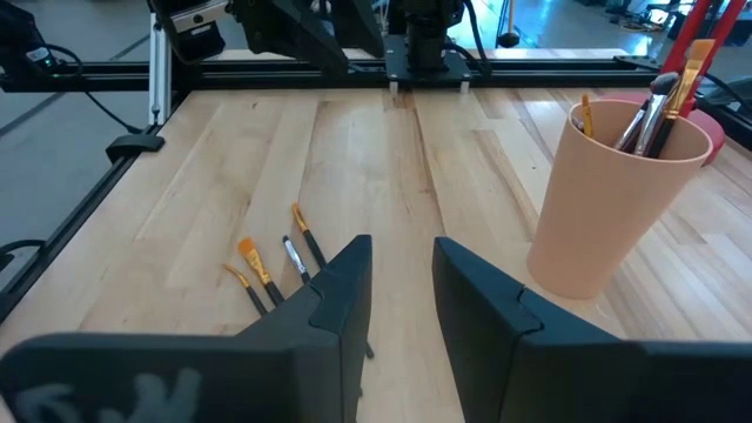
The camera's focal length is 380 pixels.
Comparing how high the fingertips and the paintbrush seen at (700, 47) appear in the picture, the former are lower.
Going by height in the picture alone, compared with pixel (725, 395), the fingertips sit higher.
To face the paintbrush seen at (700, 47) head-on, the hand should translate 18.8 centimeters right and 6.9 centimeters up.
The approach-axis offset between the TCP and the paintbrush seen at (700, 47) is 15.5 centimeters.
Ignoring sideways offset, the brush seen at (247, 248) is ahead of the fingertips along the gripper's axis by 19.4 centimeters.
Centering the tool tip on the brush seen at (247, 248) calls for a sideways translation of 11.7 centimeters left.
